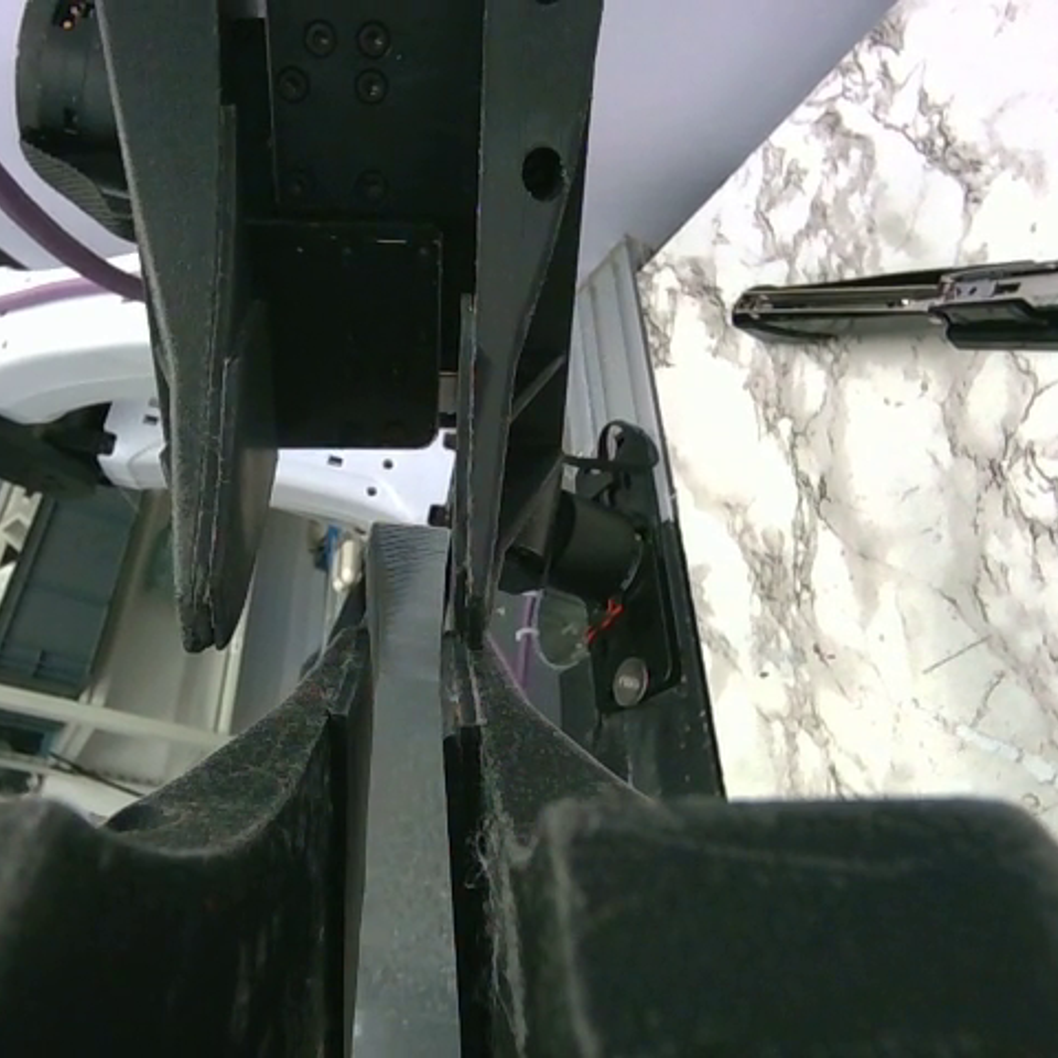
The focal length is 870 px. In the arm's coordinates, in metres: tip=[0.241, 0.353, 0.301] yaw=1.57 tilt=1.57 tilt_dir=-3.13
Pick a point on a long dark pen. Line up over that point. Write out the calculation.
Long dark pen: at (955, 298)
Spot straight below the gripper: (411, 639)
Error right in the image ≈ 0.037 m
Error up in the image ≈ 0.240 m
Image right, in the arm's axes = (cos(yaw), sin(yaw)) = (cos(1.57), sin(1.57)) = (0.001, 1.000)
Image up, in the arm's axes = (-sin(yaw), cos(yaw)) = (-1.000, 0.001)
Move = error right * image right + error up * image up = 0.037 * (0.001, 1.000) + 0.240 * (-1.000, 0.001) = (-0.240, 0.037) m
New position = tip + move = (0.241, 0.353) + (-0.240, 0.037) = (0.001, 0.390) m
Distance to move = sqrt((-0.240)^2 + 0.037^2) = 0.243 m
Already lined up (within 0.02 m)? 0.243 >= 0.02, so no
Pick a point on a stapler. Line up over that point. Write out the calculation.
Stapler: at (404, 860)
Spot straight below the gripper: (411, 639)
Error right in the image ≈ 0.013 m
Error up in the image ≈ -0.043 m
Image right, in the arm's axes = (cos(yaw), sin(yaw)) = (cos(1.57), sin(1.57)) = (0.001, 1.000)
Image up, in the arm's axes = (-sin(yaw), cos(yaw)) = (-1.000, 0.001)
Move = error right * image right + error up * image up = 0.013 * (0.001, 1.000) + (-0.043) * (-1.000, 0.001) = (0.043, 0.013) m
New position = tip + move = (0.241, 0.353) + (0.043, 0.013) = (0.284, 0.366) m
Distance to move = sqrt(0.043^2 + 0.013^2) = 0.045 m
Already lined up (within 0.02 m)? 0.045 >= 0.02, so no
